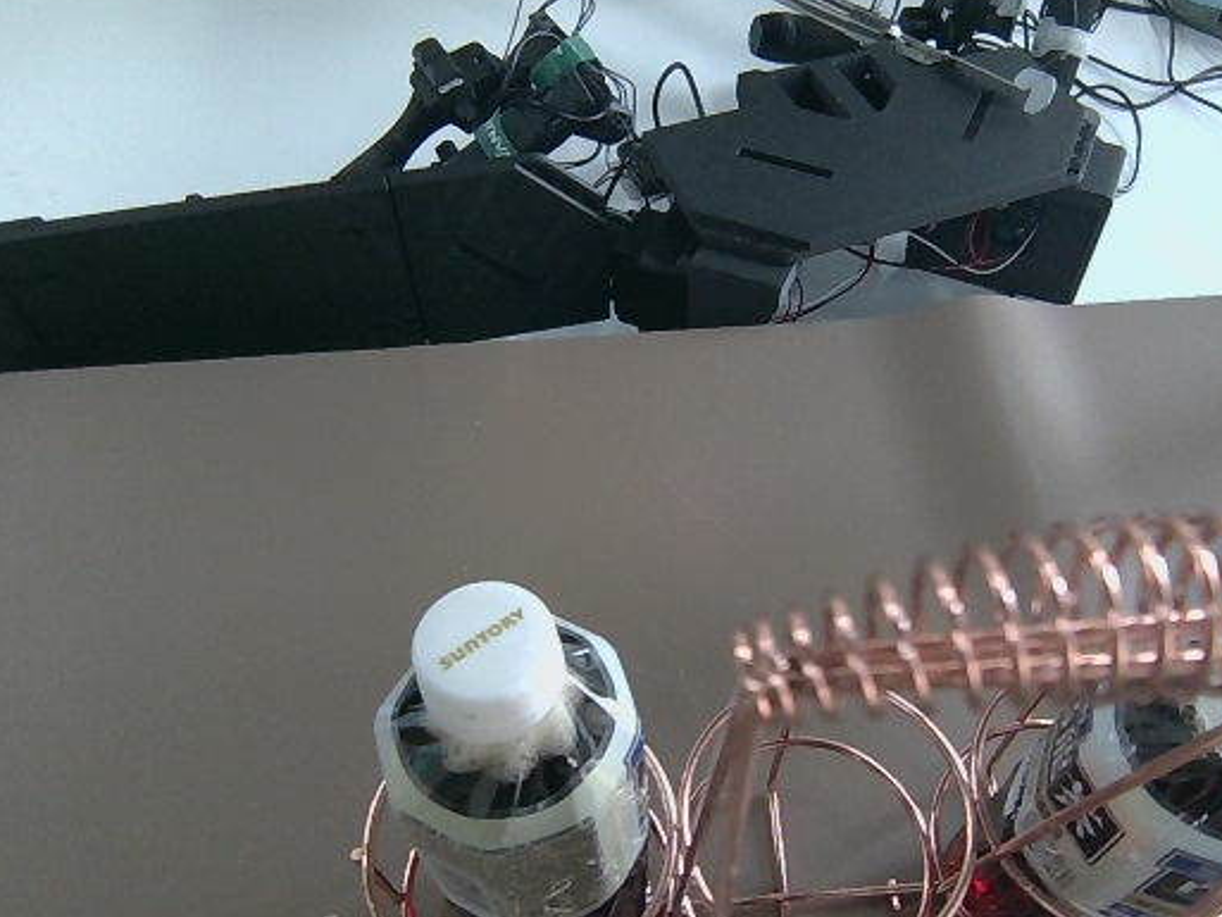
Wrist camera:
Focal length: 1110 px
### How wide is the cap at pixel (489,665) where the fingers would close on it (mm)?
30 millimeters

